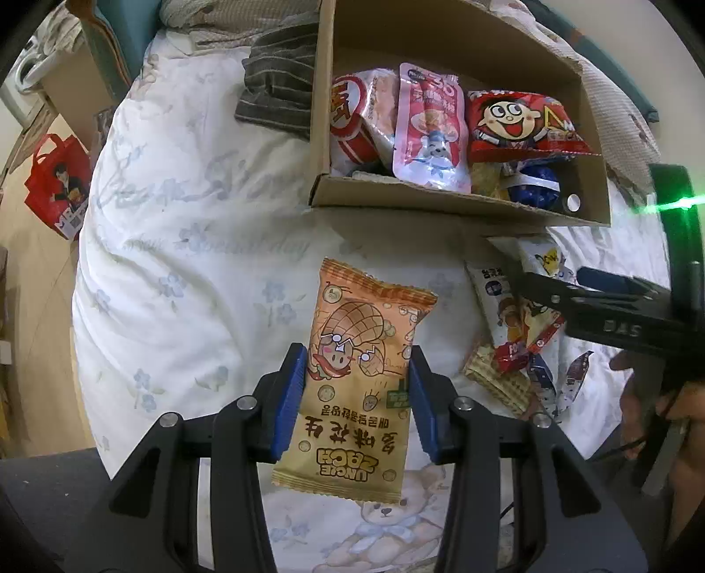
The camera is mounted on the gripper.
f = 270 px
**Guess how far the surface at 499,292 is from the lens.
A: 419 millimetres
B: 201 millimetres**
B

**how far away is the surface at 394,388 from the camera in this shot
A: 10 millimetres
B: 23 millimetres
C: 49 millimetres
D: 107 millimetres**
D

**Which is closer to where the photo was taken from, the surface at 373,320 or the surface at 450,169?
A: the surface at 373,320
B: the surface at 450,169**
A

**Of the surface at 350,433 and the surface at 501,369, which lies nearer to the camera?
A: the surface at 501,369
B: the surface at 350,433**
B

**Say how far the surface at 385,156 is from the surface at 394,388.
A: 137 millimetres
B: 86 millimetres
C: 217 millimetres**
A

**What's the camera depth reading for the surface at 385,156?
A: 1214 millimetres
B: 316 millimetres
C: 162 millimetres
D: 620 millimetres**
C

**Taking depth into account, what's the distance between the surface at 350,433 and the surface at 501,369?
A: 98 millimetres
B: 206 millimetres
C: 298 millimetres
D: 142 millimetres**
D

